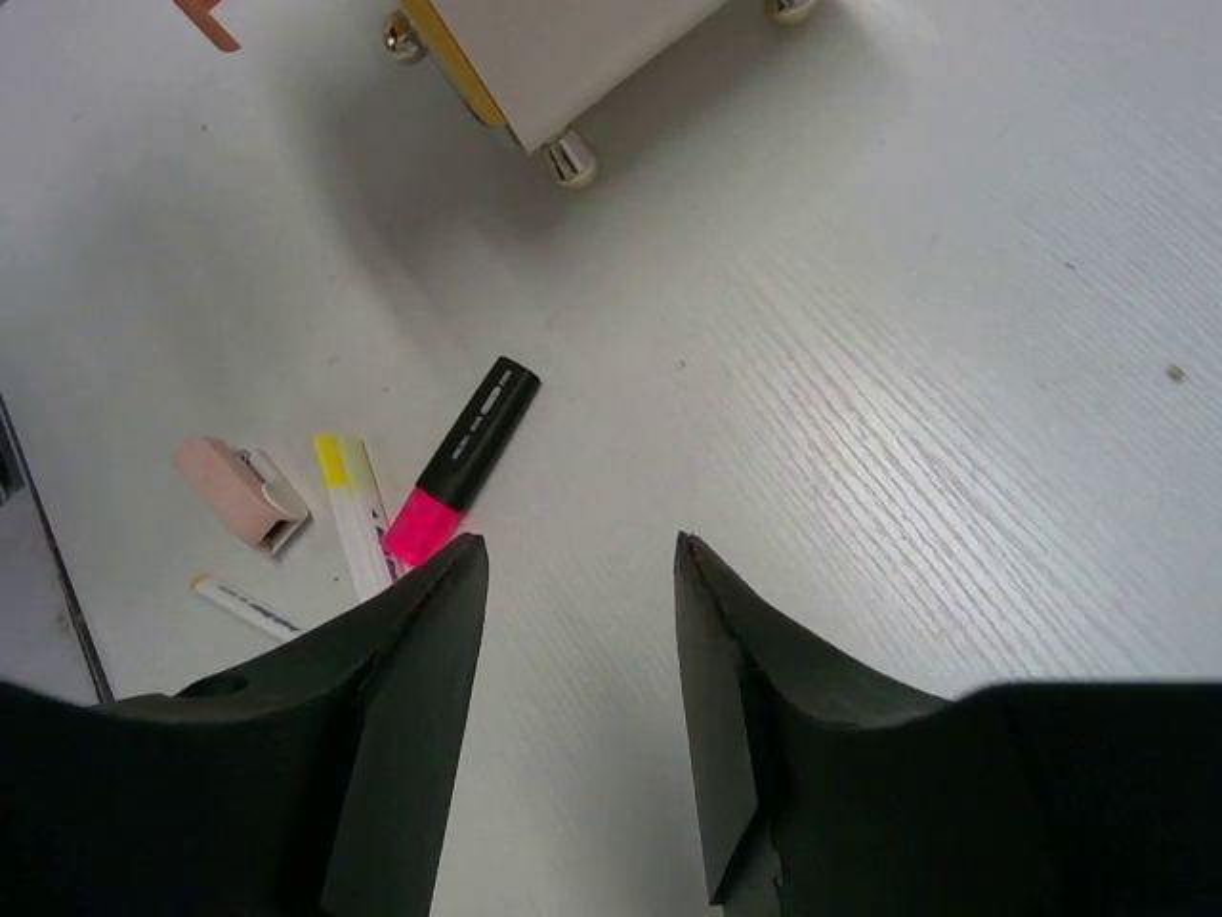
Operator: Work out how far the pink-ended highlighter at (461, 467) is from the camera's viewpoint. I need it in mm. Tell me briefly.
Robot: Along the camera's viewing axis, the pink-ended highlighter at (461, 467) is 342 millimetres out.
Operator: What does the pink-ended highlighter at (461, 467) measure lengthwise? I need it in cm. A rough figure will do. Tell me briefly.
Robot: The estimate for the length of the pink-ended highlighter at (461, 467) is 10 centimetres.
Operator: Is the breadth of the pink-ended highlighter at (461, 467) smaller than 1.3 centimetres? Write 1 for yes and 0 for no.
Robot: 0
